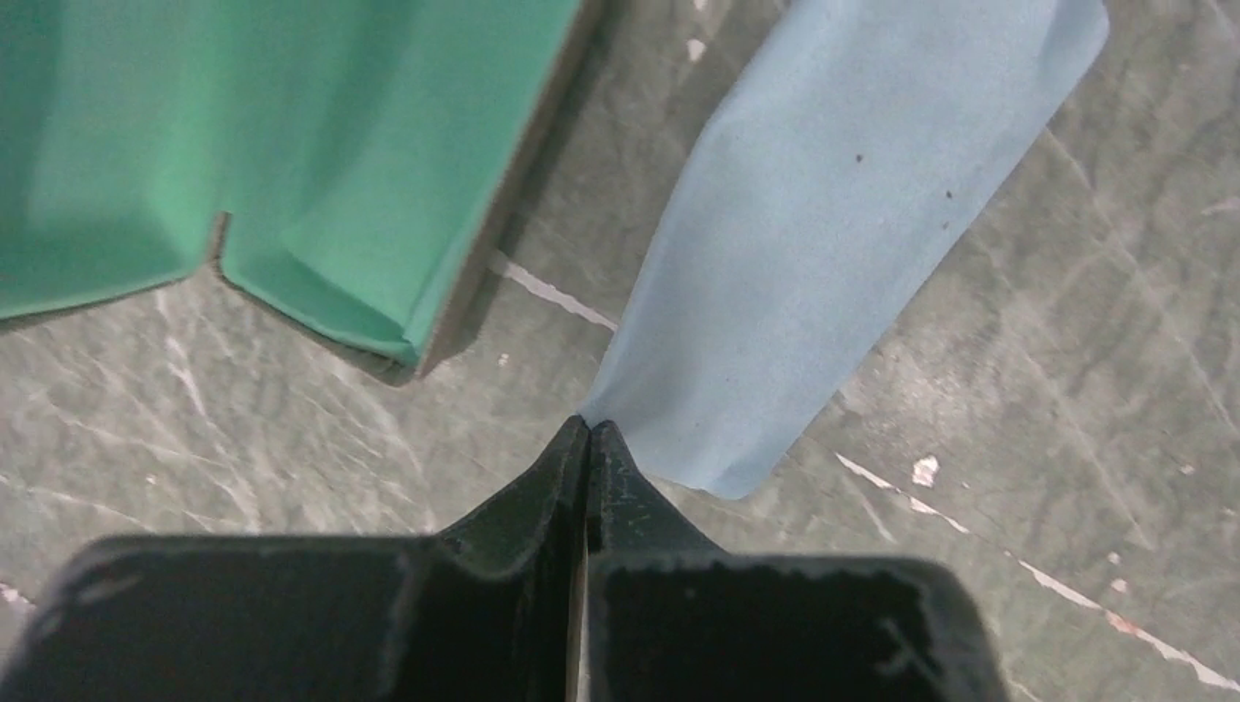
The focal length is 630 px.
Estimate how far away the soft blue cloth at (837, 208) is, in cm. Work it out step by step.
Physical size ≈ 6.4 cm
Opposite edges: (715, 114), (925, 277)
Size in the image = √((925 − 715)² + (277 − 114)²) = 266 px
Depth = focal length × physical size / size in the image = 630 × 6.4 / 266 = 15.2 cm
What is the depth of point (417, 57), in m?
0.155
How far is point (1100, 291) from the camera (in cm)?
14.6
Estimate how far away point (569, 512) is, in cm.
9.0
